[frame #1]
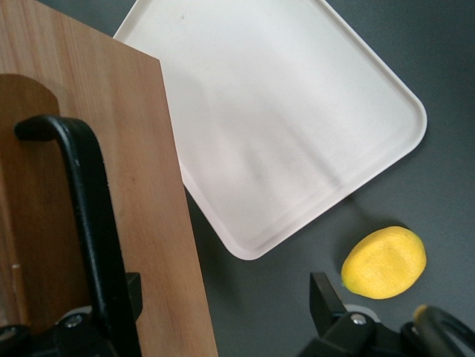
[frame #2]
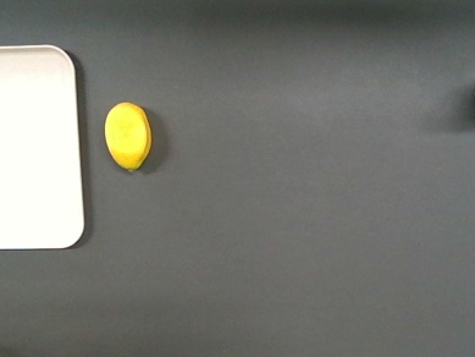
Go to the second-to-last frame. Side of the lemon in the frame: right.
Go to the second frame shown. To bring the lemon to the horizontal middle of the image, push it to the right.
